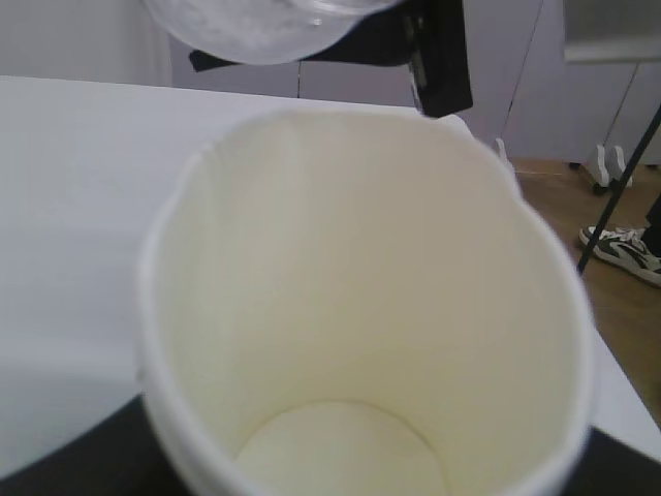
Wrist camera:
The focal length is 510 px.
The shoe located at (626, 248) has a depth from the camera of 152 centimetres.
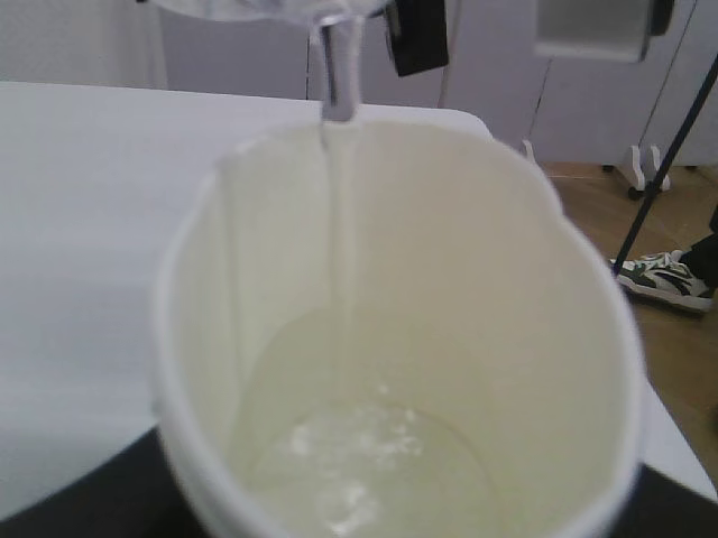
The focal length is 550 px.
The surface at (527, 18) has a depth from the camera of 169 centimetres.
